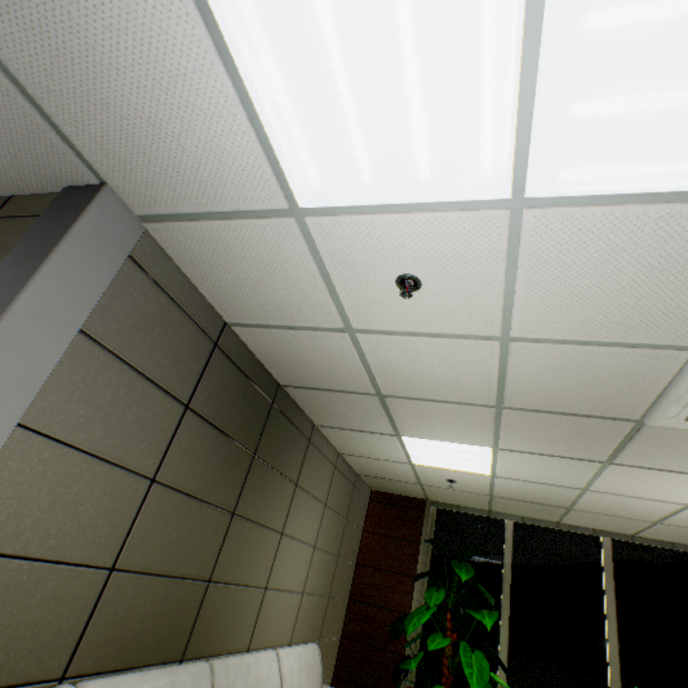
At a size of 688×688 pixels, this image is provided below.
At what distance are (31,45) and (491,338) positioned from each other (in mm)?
2503

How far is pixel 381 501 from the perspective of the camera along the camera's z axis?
23.0 feet

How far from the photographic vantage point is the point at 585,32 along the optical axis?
1.16 meters

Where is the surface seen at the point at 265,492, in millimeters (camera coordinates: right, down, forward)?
(-720, 1383, 3839)

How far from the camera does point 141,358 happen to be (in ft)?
8.11

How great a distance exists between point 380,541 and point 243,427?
4.33m

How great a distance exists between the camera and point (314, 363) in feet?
11.1

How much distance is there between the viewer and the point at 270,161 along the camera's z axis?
6.02 feet

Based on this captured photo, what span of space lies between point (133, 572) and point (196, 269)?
1.86 metres

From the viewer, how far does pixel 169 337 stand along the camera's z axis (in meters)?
2.67

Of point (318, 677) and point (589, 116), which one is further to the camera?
point (318, 677)

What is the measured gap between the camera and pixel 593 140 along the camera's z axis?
1385 millimetres

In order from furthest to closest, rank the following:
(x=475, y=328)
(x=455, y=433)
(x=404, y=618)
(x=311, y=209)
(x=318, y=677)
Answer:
(x=404, y=618) → (x=318, y=677) → (x=455, y=433) → (x=475, y=328) → (x=311, y=209)

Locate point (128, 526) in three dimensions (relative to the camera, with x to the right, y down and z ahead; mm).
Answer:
(-1241, 1059, 2440)

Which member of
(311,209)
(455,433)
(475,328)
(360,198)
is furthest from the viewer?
(455,433)

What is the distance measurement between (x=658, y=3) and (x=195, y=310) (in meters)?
2.65

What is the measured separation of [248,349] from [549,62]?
278cm

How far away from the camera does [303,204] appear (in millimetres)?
1971

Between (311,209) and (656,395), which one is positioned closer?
(311,209)

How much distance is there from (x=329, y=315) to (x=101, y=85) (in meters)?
1.56

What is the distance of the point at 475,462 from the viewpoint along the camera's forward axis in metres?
4.57

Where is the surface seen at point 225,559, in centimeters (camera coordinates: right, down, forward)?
(-94, 173, 332)

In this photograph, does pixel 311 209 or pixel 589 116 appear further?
pixel 311 209
